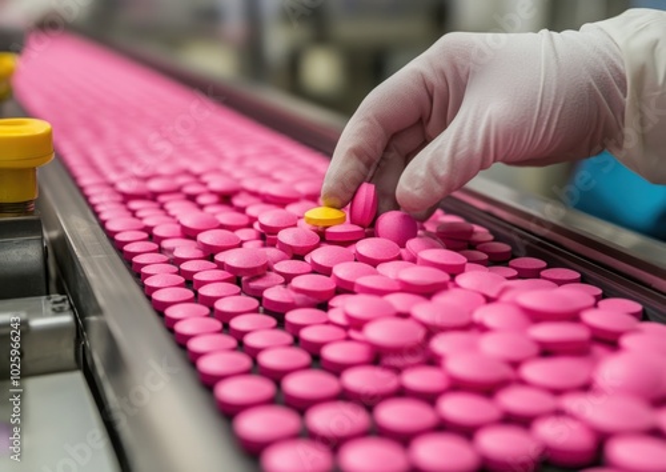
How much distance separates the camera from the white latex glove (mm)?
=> Approx. 450 mm
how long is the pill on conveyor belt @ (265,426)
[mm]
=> Approx. 20 mm
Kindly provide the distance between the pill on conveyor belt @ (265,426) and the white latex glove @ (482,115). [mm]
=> Approx. 188 mm
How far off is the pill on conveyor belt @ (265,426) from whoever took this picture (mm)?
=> Approx. 323 mm
